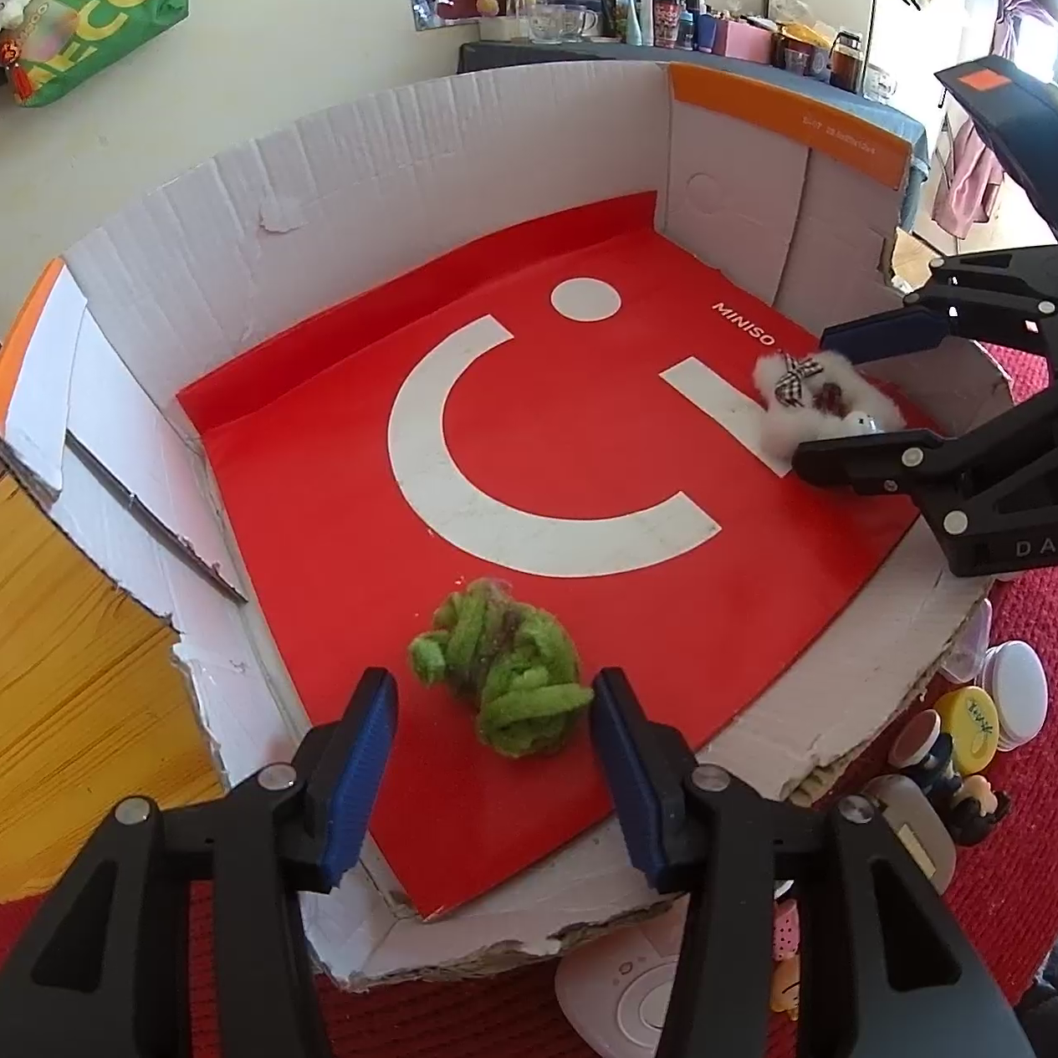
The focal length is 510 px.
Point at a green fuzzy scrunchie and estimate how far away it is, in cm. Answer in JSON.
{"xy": [508, 656], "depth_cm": 11.1}
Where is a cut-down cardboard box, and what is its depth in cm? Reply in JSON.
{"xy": [777, 187], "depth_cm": 16.1}
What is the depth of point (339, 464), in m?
0.18
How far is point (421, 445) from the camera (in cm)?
18.0
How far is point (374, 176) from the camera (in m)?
0.15
